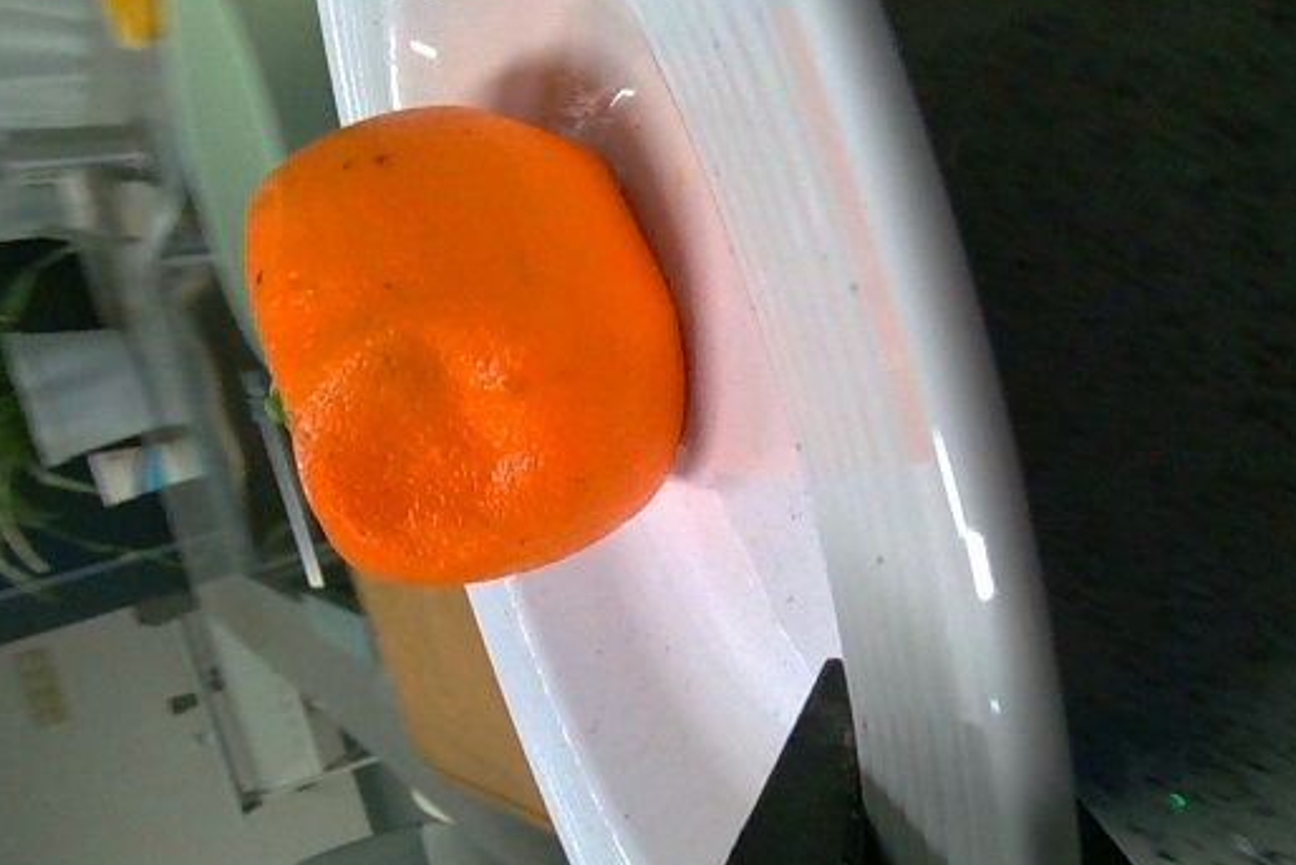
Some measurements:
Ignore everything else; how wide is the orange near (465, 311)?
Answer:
~5.3 cm
